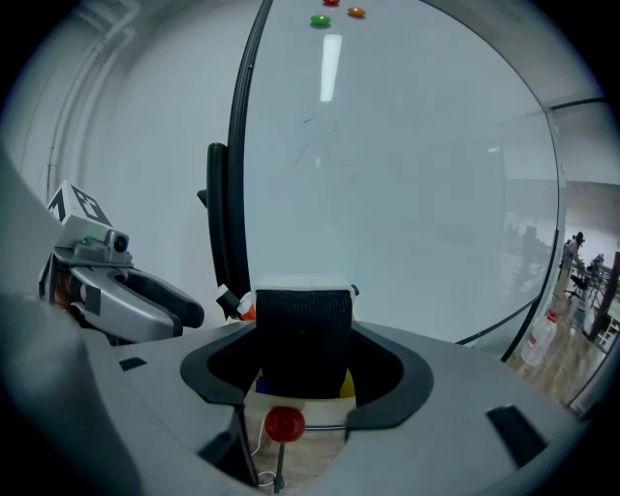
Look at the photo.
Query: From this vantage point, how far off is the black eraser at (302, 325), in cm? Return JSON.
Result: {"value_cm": 7.8}
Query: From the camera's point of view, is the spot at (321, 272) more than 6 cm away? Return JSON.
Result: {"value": true}
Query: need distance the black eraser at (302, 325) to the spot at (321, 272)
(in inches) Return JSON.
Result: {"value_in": 3.3}
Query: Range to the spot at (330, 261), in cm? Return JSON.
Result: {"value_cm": 15.4}
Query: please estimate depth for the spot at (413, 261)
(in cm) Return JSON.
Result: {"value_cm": 15.0}
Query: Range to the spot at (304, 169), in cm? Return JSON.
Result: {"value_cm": 13.3}
